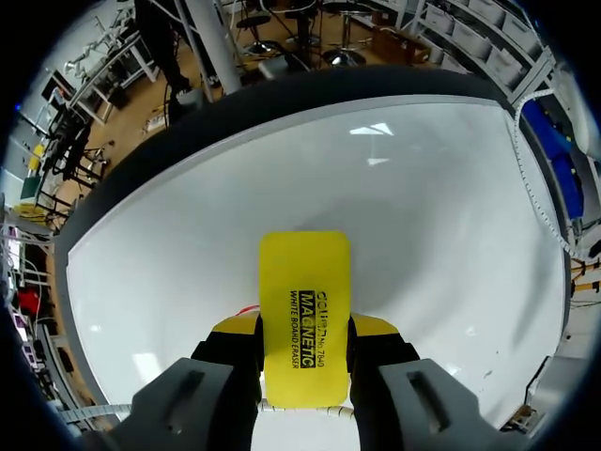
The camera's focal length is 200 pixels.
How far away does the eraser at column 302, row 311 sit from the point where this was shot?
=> ~9.5 cm
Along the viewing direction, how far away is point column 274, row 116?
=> ~16.7 cm
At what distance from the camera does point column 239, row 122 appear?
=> ~16.7 cm
